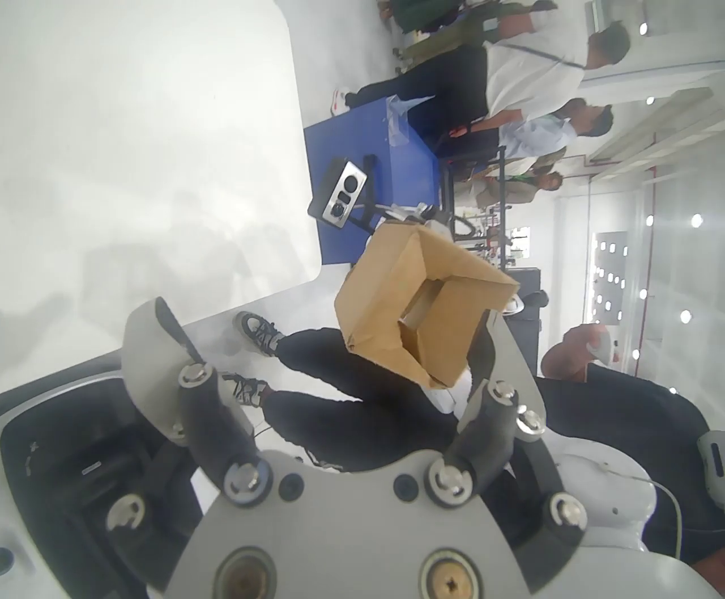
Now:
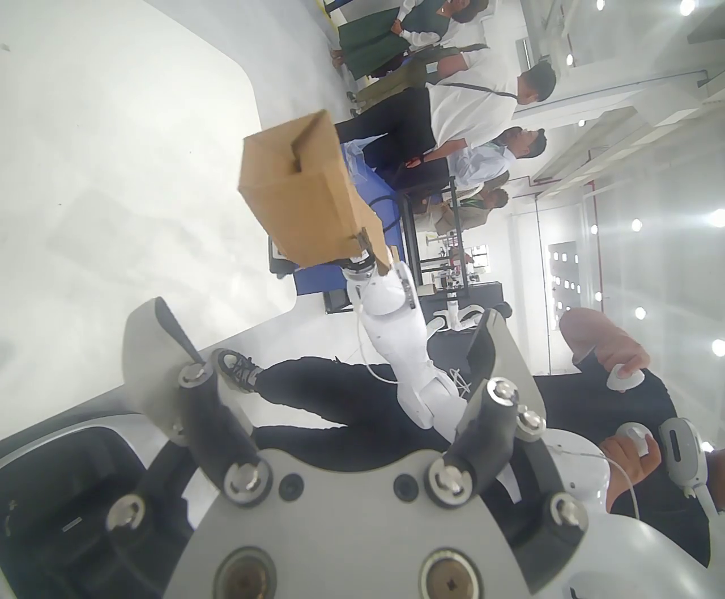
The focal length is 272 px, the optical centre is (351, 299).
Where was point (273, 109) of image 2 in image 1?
[312, 64]
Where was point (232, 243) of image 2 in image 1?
[258, 200]
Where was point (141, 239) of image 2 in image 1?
[158, 187]
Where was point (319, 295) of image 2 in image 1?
[346, 266]
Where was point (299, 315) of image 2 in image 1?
[323, 285]
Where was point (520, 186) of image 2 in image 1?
[574, 166]
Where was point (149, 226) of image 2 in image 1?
[168, 174]
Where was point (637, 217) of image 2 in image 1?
[698, 212]
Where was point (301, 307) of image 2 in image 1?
[326, 277]
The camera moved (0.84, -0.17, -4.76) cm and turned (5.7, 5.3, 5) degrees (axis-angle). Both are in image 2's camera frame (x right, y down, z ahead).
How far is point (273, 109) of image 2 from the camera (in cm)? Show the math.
Same point in image 1: (312, 64)
Lens distortion: too large to triangulate
Depth ≈ 182.6 cm
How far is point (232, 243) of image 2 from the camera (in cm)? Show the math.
Same point in image 1: (258, 200)
Lens distortion: small
Without the rotation = (258, 200) rotated by (-5.7, -5.3, -5) degrees = (225, 236)
Shift in x = 225 − 232 = -7 px, too small to triangulate
Depth ≈ 53.9 cm
